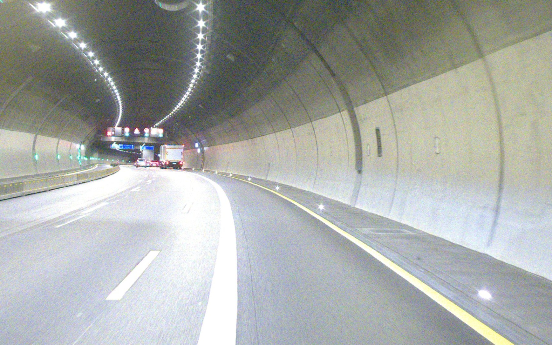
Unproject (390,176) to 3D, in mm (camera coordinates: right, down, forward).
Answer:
(3038, 113, 28929)

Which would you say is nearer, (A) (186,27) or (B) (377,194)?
(B) (377,194)

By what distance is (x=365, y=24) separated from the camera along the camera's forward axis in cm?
2503

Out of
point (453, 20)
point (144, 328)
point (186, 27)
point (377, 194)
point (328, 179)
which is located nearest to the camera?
point (144, 328)

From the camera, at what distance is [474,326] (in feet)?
31.9

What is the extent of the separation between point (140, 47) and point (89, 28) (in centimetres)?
1325

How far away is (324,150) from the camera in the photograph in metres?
47.2

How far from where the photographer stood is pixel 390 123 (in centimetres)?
2863

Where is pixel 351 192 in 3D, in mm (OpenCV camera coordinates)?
(2538, 658, 36719)

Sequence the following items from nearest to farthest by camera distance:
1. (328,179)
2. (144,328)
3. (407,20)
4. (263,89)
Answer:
(144,328)
(407,20)
(328,179)
(263,89)

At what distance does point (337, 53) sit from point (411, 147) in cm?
665

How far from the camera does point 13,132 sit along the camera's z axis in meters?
66.2

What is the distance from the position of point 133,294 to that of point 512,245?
6256 millimetres

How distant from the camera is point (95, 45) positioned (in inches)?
2469

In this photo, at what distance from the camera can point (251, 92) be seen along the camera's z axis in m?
70.5

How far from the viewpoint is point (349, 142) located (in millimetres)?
38297

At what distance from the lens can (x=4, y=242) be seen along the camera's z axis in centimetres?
1869

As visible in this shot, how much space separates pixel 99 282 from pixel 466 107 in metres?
8.67

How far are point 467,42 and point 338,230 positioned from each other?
5.50 m

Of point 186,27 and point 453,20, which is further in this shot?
point 186,27

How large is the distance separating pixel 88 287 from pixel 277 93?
4551 centimetres

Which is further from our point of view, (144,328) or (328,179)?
(328,179)

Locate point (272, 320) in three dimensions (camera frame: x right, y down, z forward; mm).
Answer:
(-29, 1354, 10009)
